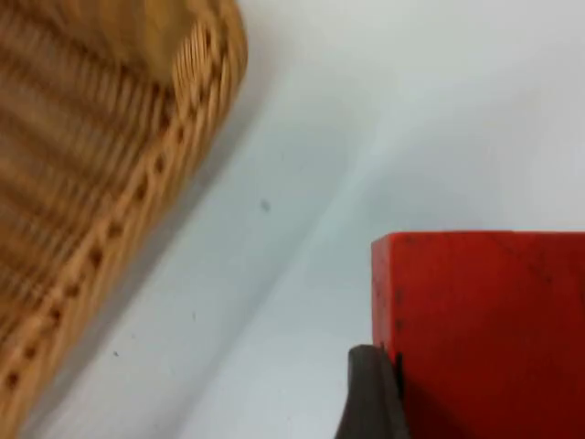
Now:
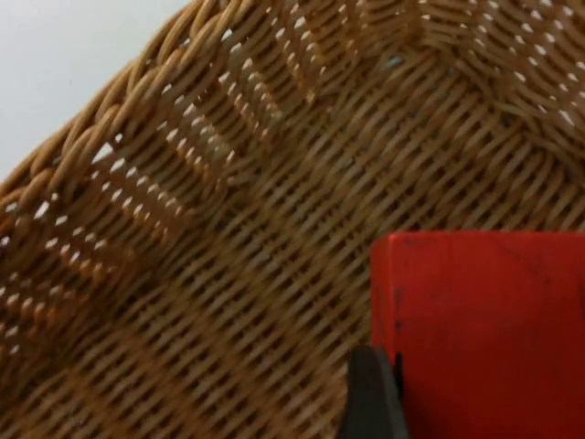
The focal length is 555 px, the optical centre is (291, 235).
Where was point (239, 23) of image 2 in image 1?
out of view
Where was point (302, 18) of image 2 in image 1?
out of view
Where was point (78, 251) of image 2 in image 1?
out of view
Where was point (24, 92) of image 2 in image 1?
out of view
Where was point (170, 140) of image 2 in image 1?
out of view
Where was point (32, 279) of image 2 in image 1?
out of view
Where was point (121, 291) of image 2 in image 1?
out of view
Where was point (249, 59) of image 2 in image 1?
out of view
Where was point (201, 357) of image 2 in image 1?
out of view
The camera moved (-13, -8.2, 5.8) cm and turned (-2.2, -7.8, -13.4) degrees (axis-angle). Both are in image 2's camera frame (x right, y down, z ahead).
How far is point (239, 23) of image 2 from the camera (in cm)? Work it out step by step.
In image 1: out of view, so can't triangulate
Depth by eye ≈ 16.8 cm
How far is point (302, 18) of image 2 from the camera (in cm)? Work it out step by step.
In image 1: out of view, so can't triangulate
Depth by eye ≈ 18.2 cm
